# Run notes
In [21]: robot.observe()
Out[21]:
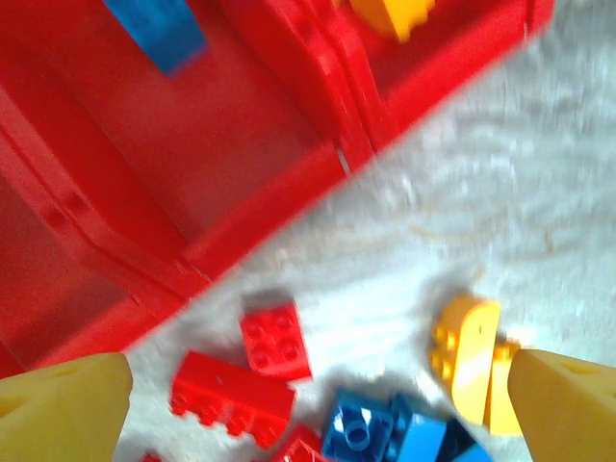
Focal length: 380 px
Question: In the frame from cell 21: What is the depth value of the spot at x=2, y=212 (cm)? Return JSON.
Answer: {"estimate_cm": 22}

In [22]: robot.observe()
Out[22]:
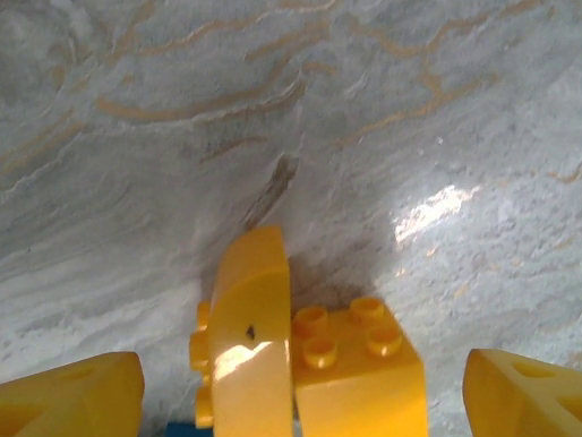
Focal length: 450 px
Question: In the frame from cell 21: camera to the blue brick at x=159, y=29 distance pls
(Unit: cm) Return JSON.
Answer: {"estimate_cm": 18}

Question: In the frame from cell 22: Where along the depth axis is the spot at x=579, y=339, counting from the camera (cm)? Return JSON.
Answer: {"estimate_cm": 15}

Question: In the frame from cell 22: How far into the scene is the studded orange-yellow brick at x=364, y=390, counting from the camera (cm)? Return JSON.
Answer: {"estimate_cm": 11}

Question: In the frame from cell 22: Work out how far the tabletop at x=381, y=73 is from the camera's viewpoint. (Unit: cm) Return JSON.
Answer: {"estimate_cm": 12}

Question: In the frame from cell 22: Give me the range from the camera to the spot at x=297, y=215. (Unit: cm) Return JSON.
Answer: {"estimate_cm": 13}

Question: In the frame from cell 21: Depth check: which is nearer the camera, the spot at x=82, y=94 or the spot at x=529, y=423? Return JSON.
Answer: {"estimate": "spot at x=529, y=423"}

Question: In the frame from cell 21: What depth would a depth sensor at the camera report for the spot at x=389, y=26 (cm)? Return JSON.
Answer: {"estimate_cm": 21}

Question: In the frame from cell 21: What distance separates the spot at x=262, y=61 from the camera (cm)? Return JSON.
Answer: {"estimate_cm": 22}

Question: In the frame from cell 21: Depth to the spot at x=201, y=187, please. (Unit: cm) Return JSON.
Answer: {"estimate_cm": 22}

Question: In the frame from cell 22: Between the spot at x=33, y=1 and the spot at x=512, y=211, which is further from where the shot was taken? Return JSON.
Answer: {"estimate": "spot at x=512, y=211"}

